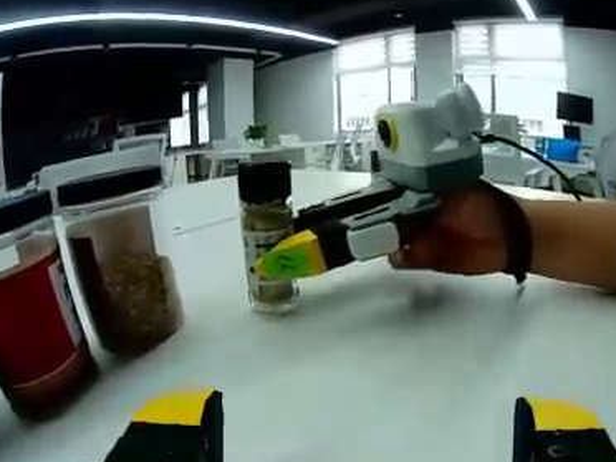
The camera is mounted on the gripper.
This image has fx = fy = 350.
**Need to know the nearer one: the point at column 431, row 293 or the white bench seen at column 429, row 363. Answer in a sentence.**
The point at column 431, row 293 and the white bench seen at column 429, row 363 differ in depth, and the closer of them is the white bench seen at column 429, row 363.

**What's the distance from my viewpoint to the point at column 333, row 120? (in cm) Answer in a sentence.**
From where the picture was taken, the point at column 333, row 120 is about 573.5 cm away.

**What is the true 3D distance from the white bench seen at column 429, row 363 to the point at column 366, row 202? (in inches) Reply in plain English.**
Straight-line distance, the white bench seen at column 429, row 363 to the point at column 366, row 202: 5.4 in.

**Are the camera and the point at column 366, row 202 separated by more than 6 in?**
yes

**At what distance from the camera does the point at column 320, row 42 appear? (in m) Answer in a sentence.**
In camera coordinates, the point at column 320, row 42 has a depth of 5.284 m.

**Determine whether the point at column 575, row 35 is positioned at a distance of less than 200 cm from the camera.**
no

